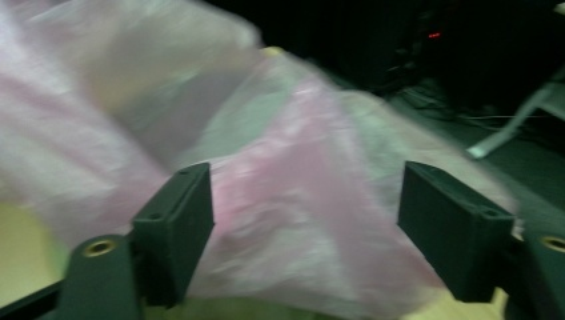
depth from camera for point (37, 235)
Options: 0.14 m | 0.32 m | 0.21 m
0.32 m
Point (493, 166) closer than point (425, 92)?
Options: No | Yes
Yes
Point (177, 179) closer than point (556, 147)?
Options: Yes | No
Yes
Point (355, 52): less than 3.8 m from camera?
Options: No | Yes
Yes
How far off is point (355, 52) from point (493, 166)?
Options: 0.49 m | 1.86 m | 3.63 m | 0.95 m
0.95 m
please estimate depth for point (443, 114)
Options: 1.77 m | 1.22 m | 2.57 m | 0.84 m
1.77 m
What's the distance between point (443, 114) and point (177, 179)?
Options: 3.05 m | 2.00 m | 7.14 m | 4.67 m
2.00 m
